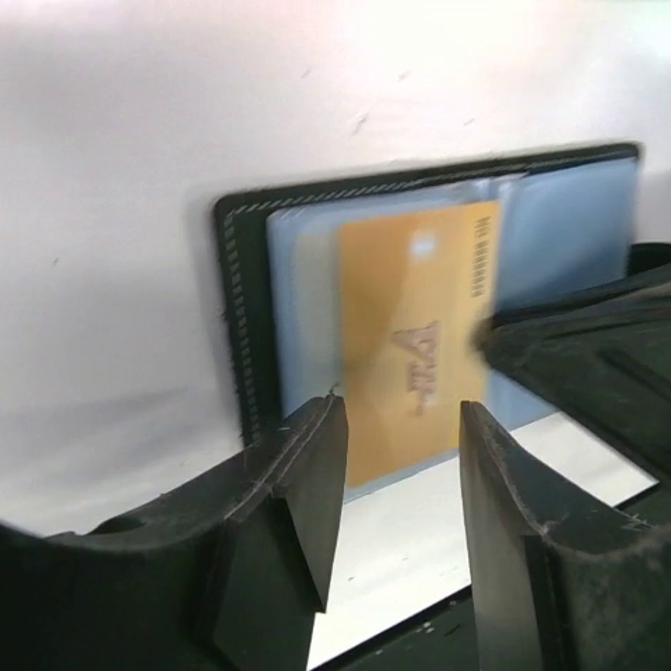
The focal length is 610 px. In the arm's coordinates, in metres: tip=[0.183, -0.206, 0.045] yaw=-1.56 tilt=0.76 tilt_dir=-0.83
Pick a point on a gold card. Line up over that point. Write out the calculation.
Gold card: at (417, 257)
Where the gripper would land: (337, 361)
Gap right in the image ≈ 0.026 m
Gap up in the image ≈ 0.027 m
Image right, in the arm's axes = (cos(yaw), sin(yaw)) = (cos(-1.56), sin(-1.56)) = (0.011, -1.000)
Image up, in the arm's axes = (-sin(yaw), cos(yaw)) = (1.000, 0.011)
Move = gap right × image right + gap up × image up = 0.026 × (0.011, -1.000) + 0.027 × (1.000, 0.011) = (0.027, -0.026) m
New position = tip + move = (0.183, -0.206) + (0.027, -0.026) = (0.210, -0.232) m
Length of the move = √(0.027² + (-0.026)²) = 0.037 m
Already lined up (within 0.02 m)? 0.037 ≥ 0.02, so no
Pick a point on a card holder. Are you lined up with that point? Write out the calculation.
Card holder: at (561, 192)
Where the gripper would land: (337, 361)
Gap right in the image ≈ 0.083 m
Gap up in the image ≈ 0.040 m
Image right, in the arm's axes = (cos(yaw), sin(yaw)) = (cos(-1.56), sin(-1.56)) = (0.011, -1.000)
Image up, in the arm's axes = (-sin(yaw), cos(yaw)) = (1.000, 0.011)
Move = gap right × image right + gap up × image up = 0.083 × (0.011, -1.000) + 0.040 × (1.000, 0.011) = (0.041, -0.083) m
New position = tip + move = (0.183, -0.206) + (0.041, -0.083) = (0.224, -0.289) m
Length of the move = √(0.041² + (-0.083)²) = 0.093 m
Lined up (within 0.02 m)? 0.093 ≥ 0.02, so no
